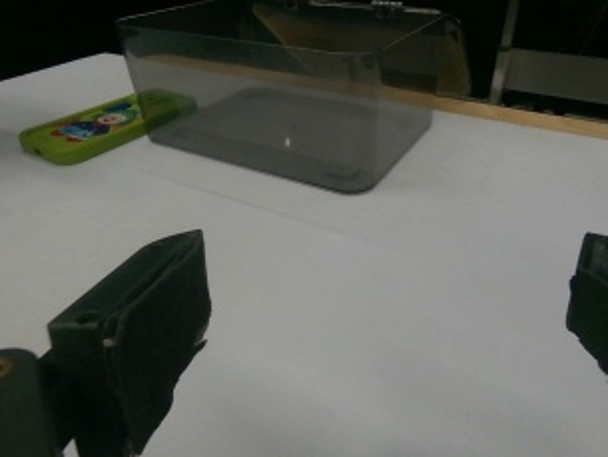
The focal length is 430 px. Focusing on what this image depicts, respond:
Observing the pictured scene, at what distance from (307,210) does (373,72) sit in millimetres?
98

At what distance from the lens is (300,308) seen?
224 mm

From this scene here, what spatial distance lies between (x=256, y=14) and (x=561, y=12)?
1.49 m

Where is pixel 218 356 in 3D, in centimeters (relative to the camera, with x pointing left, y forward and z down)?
(3.9, 20.4, 5.9)

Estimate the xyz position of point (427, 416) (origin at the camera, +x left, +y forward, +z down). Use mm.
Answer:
(-50, 171, 76)

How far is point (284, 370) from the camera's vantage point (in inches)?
7.67

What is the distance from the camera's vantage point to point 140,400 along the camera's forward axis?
6.8cm

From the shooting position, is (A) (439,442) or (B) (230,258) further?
(B) (230,258)

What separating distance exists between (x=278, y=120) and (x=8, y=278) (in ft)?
0.61

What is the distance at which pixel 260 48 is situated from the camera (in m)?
0.28

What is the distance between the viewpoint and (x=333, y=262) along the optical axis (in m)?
0.25

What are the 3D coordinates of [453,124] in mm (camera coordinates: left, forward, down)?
(-143, 402, -99)

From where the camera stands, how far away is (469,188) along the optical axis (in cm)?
30.8

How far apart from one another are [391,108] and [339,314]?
157 millimetres

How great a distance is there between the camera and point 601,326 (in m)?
0.08

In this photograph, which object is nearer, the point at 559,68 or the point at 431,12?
the point at 431,12

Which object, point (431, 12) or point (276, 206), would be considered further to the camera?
point (431, 12)

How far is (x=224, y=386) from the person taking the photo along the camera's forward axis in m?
0.19

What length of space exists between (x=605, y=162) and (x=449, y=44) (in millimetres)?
178

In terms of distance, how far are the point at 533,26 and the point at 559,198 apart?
1566 mm

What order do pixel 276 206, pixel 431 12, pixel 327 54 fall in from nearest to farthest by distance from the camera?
pixel 327 54
pixel 276 206
pixel 431 12

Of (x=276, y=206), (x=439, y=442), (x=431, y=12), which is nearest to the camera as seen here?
(x=439, y=442)

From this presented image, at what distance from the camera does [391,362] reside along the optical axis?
0.19 m
